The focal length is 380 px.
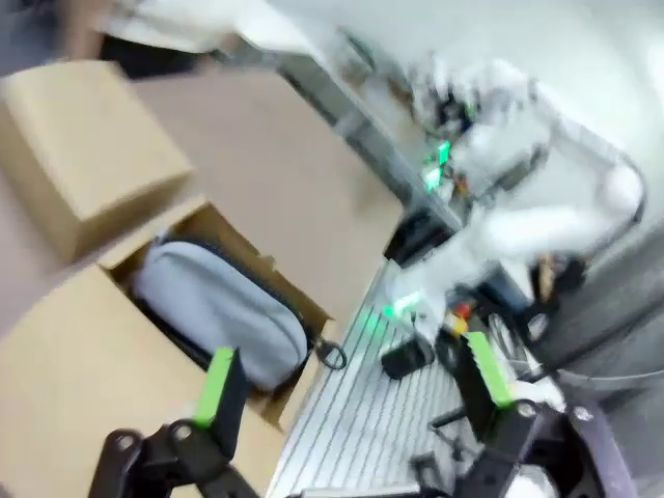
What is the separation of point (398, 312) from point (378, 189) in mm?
351

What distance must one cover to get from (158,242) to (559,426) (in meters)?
0.37

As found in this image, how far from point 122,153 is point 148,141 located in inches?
1.89

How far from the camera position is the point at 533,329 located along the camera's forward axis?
2.19m

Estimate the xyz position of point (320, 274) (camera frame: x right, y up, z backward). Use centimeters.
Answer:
(-2.1, -3.5, -65.9)

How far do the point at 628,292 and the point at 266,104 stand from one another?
11.307 feet

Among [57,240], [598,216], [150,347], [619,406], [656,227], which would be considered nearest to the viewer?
[150,347]

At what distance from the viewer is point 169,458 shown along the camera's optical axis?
8.9 cm

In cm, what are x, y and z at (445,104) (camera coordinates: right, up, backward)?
(25.7, 34.1, -78.1)

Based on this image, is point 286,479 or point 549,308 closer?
point 286,479

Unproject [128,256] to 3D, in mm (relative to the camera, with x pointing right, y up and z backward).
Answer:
(-197, -2, -327)

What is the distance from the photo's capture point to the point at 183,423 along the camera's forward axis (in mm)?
98

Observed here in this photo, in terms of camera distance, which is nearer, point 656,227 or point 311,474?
point 311,474

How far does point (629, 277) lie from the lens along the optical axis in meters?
2.76

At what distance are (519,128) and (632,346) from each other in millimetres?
2085

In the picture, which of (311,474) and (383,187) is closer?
(311,474)

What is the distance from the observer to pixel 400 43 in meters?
2.99

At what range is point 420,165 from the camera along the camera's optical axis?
208.3cm

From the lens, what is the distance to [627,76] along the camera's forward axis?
7.738 feet

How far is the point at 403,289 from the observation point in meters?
1.00

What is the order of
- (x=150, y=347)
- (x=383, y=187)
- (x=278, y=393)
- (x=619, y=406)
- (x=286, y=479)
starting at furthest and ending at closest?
(x=619, y=406) > (x=383, y=187) > (x=286, y=479) > (x=278, y=393) > (x=150, y=347)

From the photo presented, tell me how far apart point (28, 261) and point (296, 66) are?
2.46 metres

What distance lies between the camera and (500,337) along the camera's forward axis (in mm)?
1132
